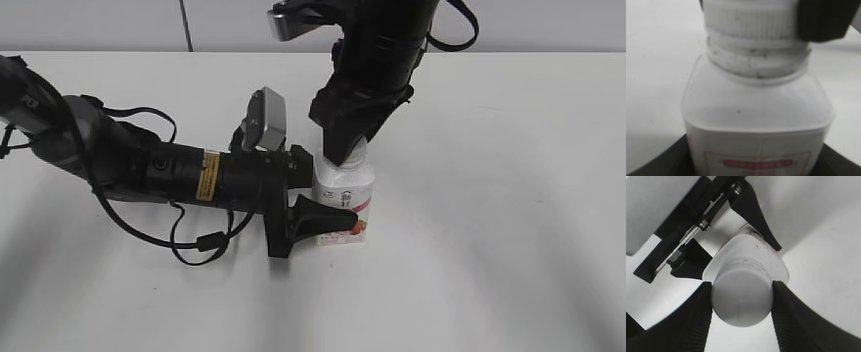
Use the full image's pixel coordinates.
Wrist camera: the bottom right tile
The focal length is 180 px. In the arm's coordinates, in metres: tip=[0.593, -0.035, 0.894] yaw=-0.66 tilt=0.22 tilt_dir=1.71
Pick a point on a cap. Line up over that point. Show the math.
Cap: pixel (740, 302)
Spot straight below the gripper: (742, 295)
Error right in the image ~ 0.001 m
Error up in the image ~ 0.002 m
Image right, in the arm's axes = (cos(yaw), sin(yaw)) = (cos(-0.66), sin(-0.66)) = (0.790, -0.613)
Image up, in the arm's axes = (-sin(yaw), cos(yaw)) = (0.613, 0.790)
Move = error right * image right + error up * image up = 0.001 * (0.790, -0.613) + 0.002 * (0.613, 0.790) = (0.002, 0.001) m
Target = tip + move = (0.593, -0.035) + (0.002, 0.001) = (0.595, -0.034) m
Distance to move = sqrt(0.002**2 + 0.001**2) = 0.002 m
Lined up before the move (within 0.02 m)? 0.002 < 0.02, so yes
